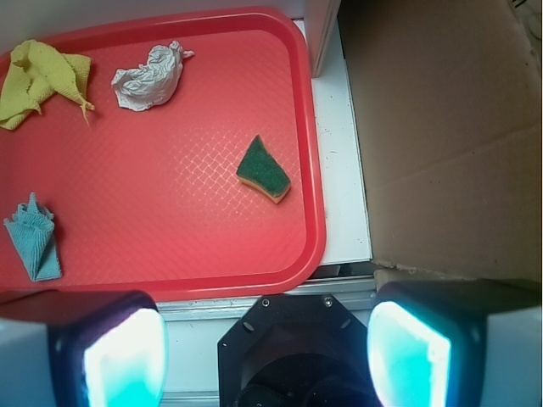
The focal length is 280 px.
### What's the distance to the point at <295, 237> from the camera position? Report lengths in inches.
around 11.3 in

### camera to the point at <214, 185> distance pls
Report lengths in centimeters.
around 29.7 cm

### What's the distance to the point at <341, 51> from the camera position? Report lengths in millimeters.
around 309 mm

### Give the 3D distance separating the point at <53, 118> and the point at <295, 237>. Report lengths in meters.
around 0.315 m

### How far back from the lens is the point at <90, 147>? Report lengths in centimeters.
around 30.8 cm

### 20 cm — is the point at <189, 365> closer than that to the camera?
no

